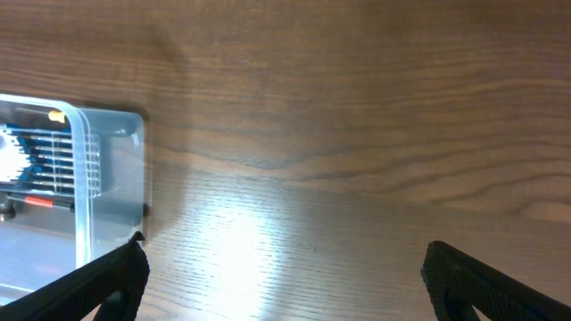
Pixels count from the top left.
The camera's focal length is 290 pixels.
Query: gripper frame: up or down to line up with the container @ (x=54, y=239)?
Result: Down.
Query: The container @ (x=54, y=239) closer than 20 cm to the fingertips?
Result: Nope.
